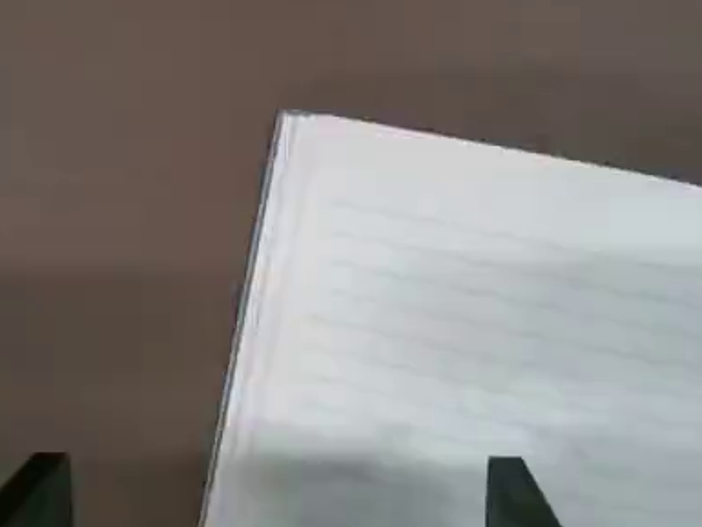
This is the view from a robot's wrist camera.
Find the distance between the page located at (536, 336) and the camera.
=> 20.0cm
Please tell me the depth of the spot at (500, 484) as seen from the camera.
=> 13.1cm
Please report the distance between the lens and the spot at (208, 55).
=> 19.6cm
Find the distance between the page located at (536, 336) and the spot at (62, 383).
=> 13.5cm
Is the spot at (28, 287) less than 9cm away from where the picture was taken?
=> no
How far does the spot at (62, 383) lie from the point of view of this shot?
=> 20.1cm
